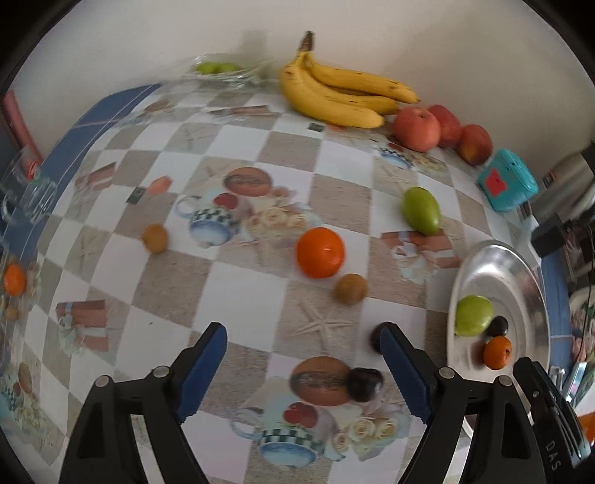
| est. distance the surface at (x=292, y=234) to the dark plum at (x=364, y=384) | 14.1 cm |
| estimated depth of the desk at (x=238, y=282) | 18.5 cm |
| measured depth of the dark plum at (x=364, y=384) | 14.5 cm |
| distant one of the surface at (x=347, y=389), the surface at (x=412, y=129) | the surface at (x=412, y=129) |
